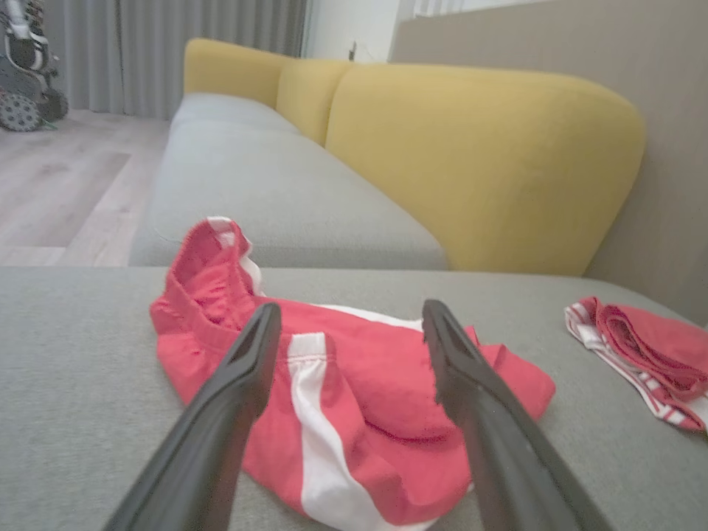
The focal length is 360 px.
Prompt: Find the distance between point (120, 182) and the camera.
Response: 1.61 metres

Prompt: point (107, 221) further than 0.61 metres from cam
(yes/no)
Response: yes

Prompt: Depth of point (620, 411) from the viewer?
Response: 0.30 metres

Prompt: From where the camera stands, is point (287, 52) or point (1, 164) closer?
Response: point (1, 164)

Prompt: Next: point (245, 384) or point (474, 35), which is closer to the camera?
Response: point (245, 384)

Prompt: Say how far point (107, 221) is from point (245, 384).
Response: 1.45 metres

